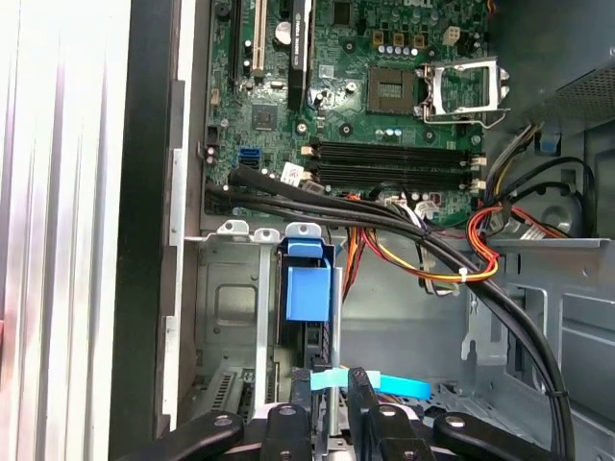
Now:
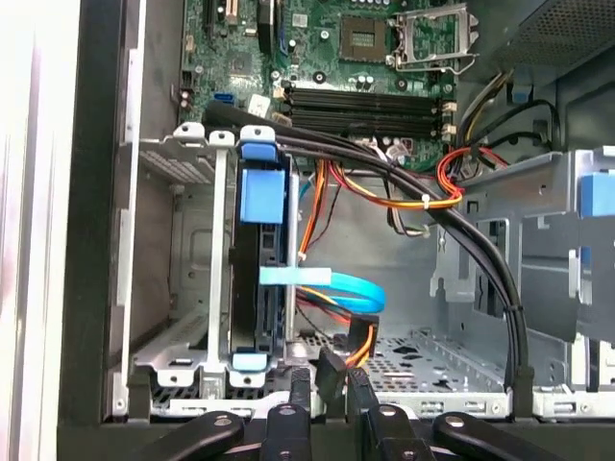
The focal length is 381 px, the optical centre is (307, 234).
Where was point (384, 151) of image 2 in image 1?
[413, 207]
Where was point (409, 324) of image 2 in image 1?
[436, 377]
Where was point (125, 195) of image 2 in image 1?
[171, 301]
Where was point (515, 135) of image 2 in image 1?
[543, 186]
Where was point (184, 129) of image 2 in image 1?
[228, 226]
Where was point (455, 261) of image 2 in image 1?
[486, 324]
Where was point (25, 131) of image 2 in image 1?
[48, 185]
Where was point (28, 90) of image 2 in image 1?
[51, 144]
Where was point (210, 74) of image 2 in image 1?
[236, 127]
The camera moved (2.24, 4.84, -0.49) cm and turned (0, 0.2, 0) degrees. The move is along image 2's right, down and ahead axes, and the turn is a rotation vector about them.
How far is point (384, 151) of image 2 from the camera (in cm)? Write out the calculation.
In image 1: (413, 207)
Lens distortion: small
Corrected for the turn = (413, 207) rotated by (0, -0.2, 0) degrees = (412, 207)
Parallax in y = 207 − 151 = 56 px
Pixels from centre = 207 − 234 = -27 px
Depth = (focal length × move down − pixels from centre × move ahead) ÷ parallax = (381 × 4.84 − (-27) × (-0.49)) ÷ 56 = (1844.04 − 13.23) ÷ 56 = 1830.81 ÷ 56 = 32.7 cm
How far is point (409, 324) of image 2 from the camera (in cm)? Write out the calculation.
In image 1: (436, 377)
Lens distortion: small
Corrected for the turn = (436, 377) rotated by (0, -0.2, 0) degrees = (435, 377)
Parallax in y = 377 − 324 = 53 px
Pixels from centre = 377 − 234 = 143 px
Depth = (focal length × move down − pixels from centre × move ahead) ÷ parallax = (381 × 4.84 − 143 × (-0.49)) ÷ 53 = (1844.04 − (-70.07)) ÷ 53 = 1914.11 ÷ 53 = 36.1 cm
